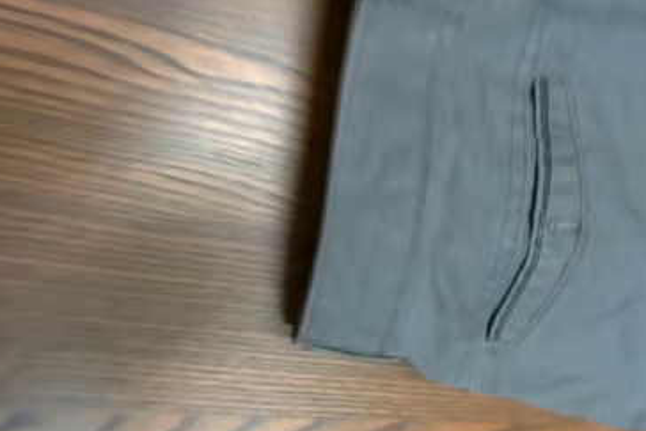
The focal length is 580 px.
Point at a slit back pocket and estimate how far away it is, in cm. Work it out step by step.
Pixel: (556, 178)
Edges: (525, 334), (568, 92)
Apparent size = sqrt((568 - 525)**2 + (334 - 92)**2) = 246 px
Actual size ~ 13.2 cm
Distance from the camera = focal length * actual size / apparent size = 580 * 13.2 / 246 = 31.1 cm
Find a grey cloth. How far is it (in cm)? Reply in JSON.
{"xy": [630, 227], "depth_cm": 33.4}
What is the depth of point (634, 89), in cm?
31.3
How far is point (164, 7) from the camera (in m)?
0.224
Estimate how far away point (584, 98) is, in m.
0.303
